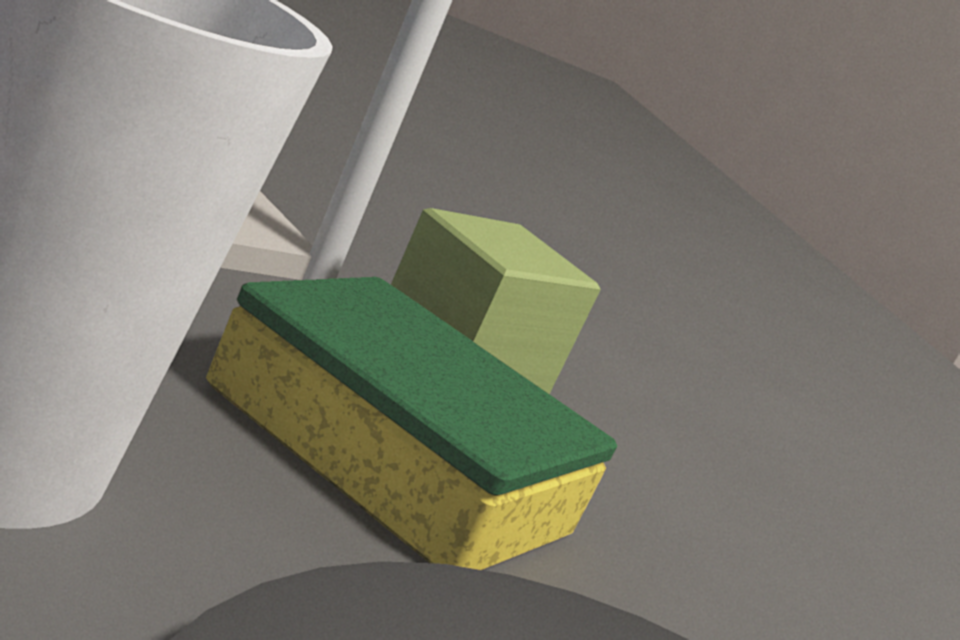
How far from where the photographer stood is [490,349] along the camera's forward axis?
398mm

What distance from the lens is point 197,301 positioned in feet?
0.821

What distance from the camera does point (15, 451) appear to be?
0.788 ft

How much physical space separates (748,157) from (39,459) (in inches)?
122.43

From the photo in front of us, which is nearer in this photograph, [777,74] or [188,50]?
[188,50]

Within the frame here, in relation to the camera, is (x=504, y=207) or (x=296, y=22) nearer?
(x=296, y=22)

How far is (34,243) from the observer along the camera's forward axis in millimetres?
220

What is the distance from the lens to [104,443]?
0.826 feet

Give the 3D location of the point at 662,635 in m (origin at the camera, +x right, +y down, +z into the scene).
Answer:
(0.040, 0.069, 0.285)

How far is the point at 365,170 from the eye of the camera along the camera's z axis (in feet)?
1.382

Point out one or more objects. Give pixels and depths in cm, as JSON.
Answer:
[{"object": "sponge", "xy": [409, 418], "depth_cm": 30.2}]

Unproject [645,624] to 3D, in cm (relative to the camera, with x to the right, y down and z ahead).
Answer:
(3.6, 6.7, 28.6)

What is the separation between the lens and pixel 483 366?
345mm

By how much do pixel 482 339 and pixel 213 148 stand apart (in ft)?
0.593

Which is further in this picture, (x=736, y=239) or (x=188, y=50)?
(x=736, y=239)

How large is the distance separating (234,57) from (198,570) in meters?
0.107

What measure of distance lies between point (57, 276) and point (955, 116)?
2851 mm

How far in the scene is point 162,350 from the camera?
0.248m
